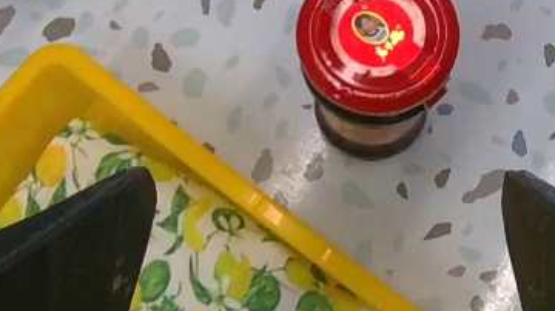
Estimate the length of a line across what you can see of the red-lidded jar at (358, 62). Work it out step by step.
Actual span ≈ 6.4 cm
Opposite edges: (305, 79), (458, 33)
Span in the image = sqrt((458 - 305)^2 + (79 - 33)^2) = 160 px
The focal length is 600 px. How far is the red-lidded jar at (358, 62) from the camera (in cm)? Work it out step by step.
Distance = focal length * actual span / span in the image = 600 * 6.4 / 160 = 24.0 cm
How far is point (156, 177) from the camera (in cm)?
32.3
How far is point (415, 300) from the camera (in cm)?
33.9
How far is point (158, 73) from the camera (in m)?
0.376
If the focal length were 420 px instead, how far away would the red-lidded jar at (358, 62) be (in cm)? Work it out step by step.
Distance = focal length * actual span / span in the image = 420 * 6.4 / 160 = 16.8 cm
